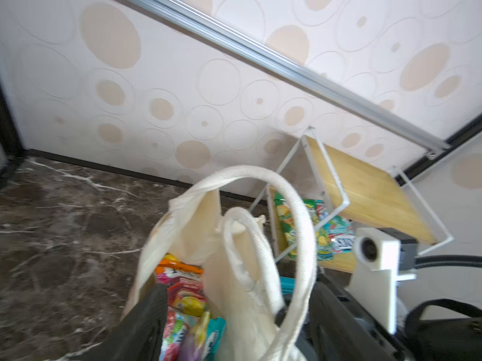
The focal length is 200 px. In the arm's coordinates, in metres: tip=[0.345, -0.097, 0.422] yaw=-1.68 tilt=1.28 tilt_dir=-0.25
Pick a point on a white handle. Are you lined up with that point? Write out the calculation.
White handle: at (279, 350)
Going straight down, the gripper lands: below the image
Error right in the image ~ 0.068 m
Error up in the image ~ -0.008 m, ignoring height (the point only appears above the landing spot because of the viewpoint)
Image right, in the arm's axes = (cos(yaw), sin(yaw)) = (cos(-1.68), sin(-1.68)) = (-0.109, -0.994)
Image up, in the arm's axes = (-sin(yaw), cos(yaw)) = (0.994, -0.109)
Move = error right * image right + error up * image up = 0.068 * (-0.109, -0.994) + (-0.008) * (0.994, -0.109) = (-0.015, -0.067) m
New position = tip + move = (0.345, -0.097) + (-0.015, -0.067) = (0.330, -0.164) m
Length of the move = sqrt((-0.015)**2 + (-0.067)**2) = 0.069 m
Lined up (within 0.02 m)? 0.069 >= 0.02, so no
